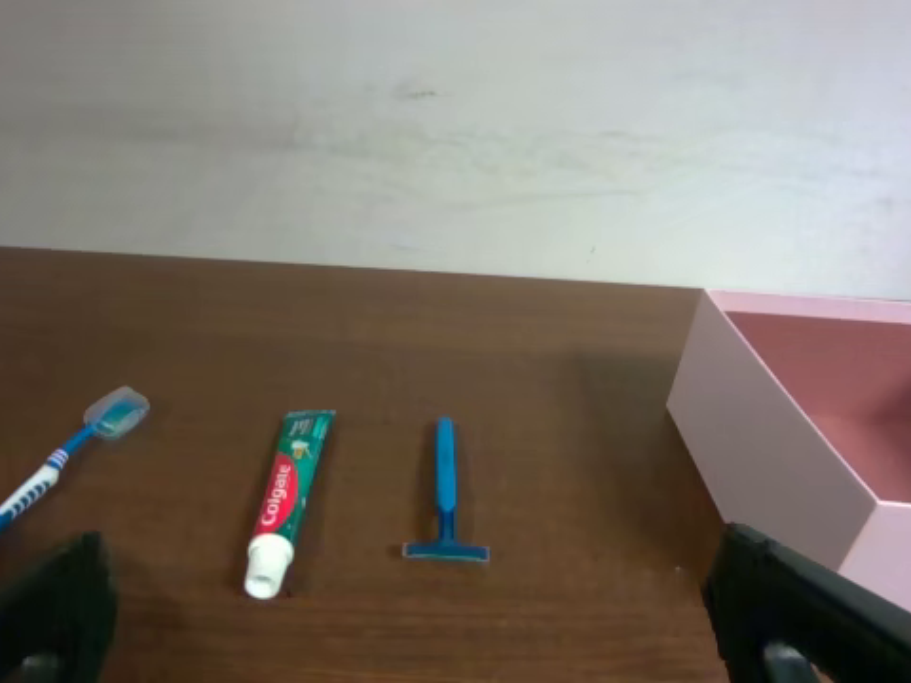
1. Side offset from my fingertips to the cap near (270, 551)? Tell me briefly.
It comes to 67 mm to the left.
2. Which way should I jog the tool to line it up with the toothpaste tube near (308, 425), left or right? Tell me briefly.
Left, no doubt.
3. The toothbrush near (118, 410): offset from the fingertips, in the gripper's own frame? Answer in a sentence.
Shift 187 mm to the left, 135 mm down and 255 mm forward.
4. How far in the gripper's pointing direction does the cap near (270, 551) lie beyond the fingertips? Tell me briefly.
142 mm from the fingertips.
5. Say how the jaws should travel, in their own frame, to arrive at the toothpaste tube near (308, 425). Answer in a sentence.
Move the gripper 67 mm to the left, 140 mm down and 246 mm forward.
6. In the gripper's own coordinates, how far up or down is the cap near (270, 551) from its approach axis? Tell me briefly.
Move 139 mm down.
